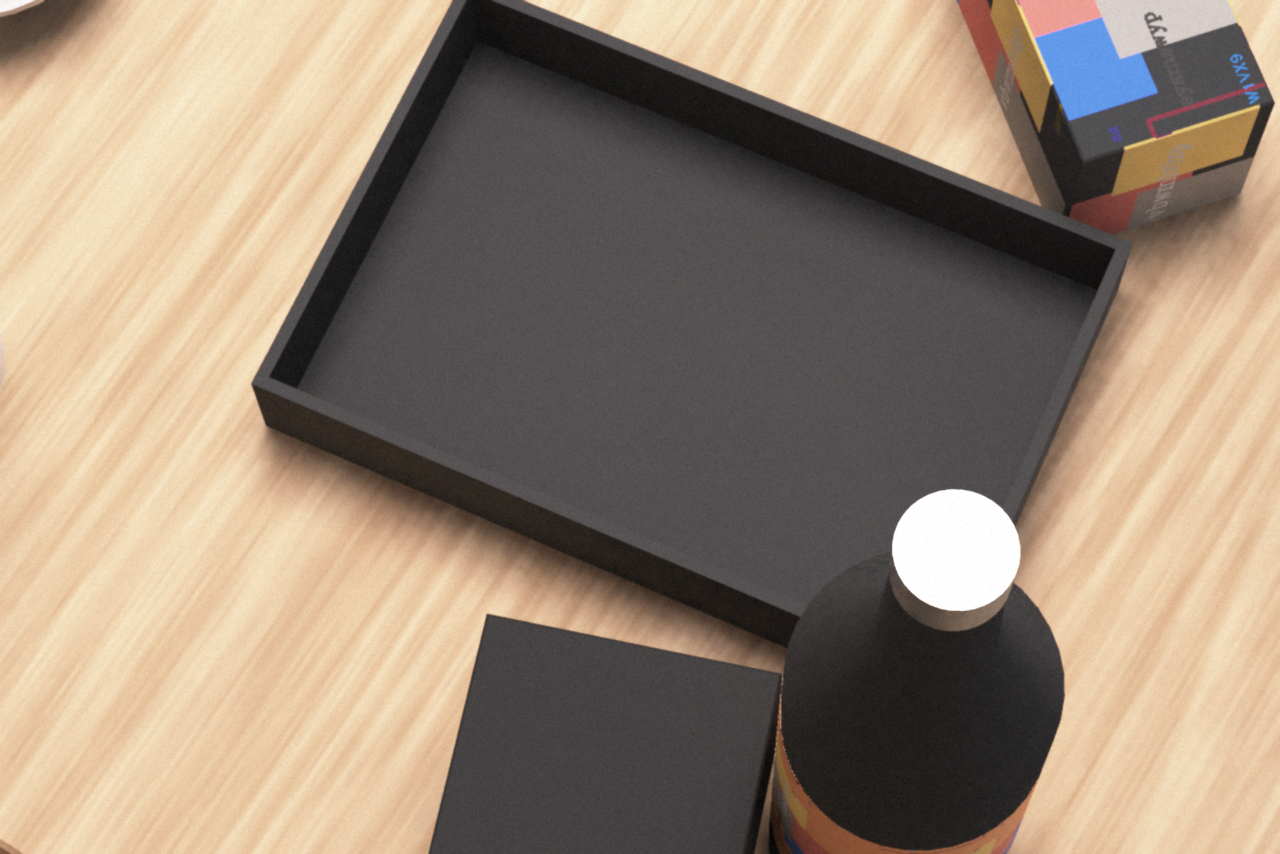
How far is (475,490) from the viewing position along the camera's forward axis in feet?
3.504

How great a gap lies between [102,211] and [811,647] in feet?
1.246

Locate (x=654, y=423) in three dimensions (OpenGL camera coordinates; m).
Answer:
(0.005, 0.001, -1.102)

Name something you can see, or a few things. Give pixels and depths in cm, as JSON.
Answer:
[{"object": "tray", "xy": [678, 319], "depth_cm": 111.5}]

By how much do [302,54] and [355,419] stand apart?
161 millimetres

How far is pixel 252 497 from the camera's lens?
1098mm

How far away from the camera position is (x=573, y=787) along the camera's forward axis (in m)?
0.964

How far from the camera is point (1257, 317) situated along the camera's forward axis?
1.115 meters

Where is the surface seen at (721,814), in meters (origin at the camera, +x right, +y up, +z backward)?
(0.024, -0.114, -0.960)

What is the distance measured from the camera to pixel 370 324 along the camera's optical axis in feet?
3.661

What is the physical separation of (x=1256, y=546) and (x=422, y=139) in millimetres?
318

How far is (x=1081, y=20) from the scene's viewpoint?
107.4 centimetres

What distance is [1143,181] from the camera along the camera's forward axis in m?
1.089

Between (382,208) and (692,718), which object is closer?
(692,718)

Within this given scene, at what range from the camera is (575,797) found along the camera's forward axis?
3.159ft

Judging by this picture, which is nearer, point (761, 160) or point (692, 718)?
point (692, 718)

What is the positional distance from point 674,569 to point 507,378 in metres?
0.101

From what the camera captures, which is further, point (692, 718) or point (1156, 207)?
point (1156, 207)
